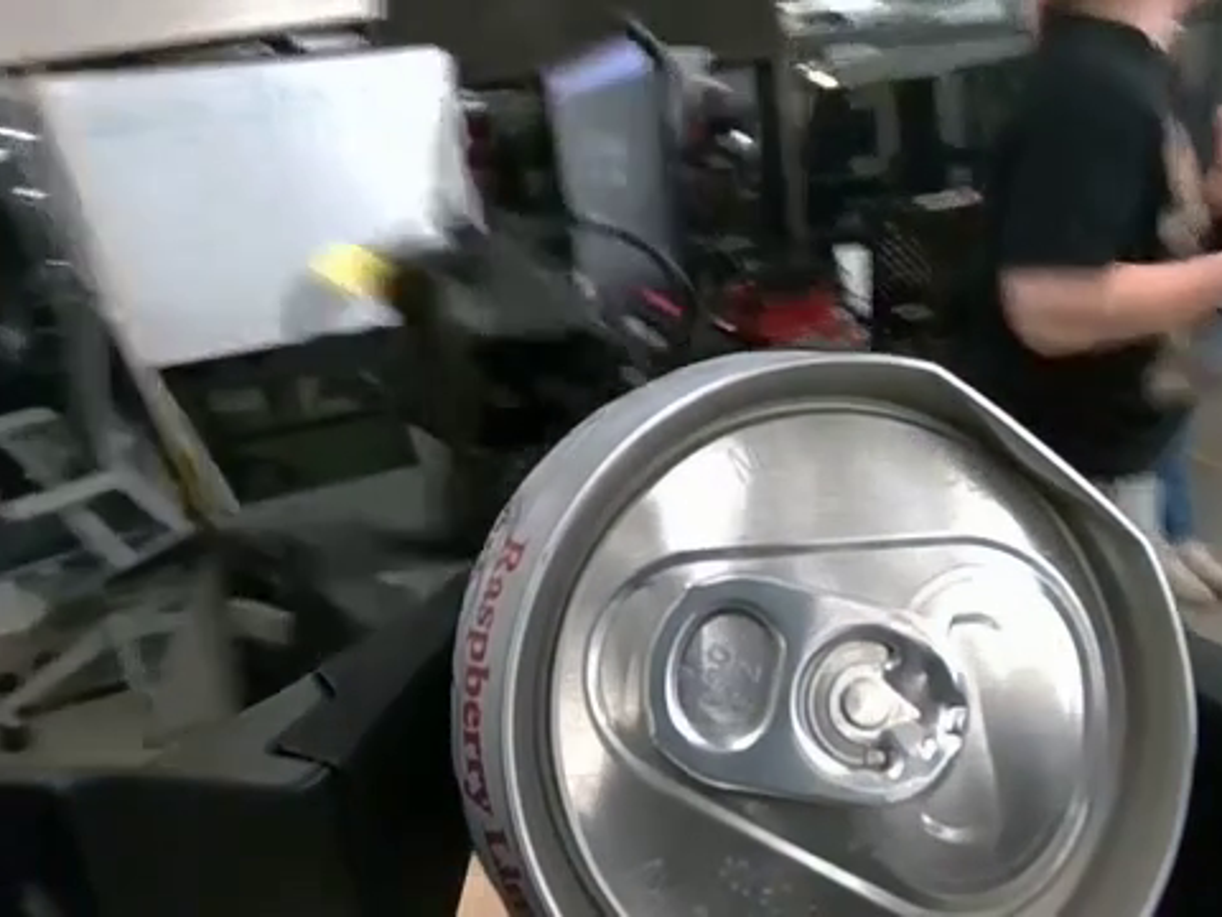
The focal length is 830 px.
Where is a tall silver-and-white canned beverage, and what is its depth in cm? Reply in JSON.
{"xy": [826, 673], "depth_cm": 7.1}
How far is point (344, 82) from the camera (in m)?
2.734
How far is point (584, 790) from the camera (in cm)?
6.9
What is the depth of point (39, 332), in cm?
277.3
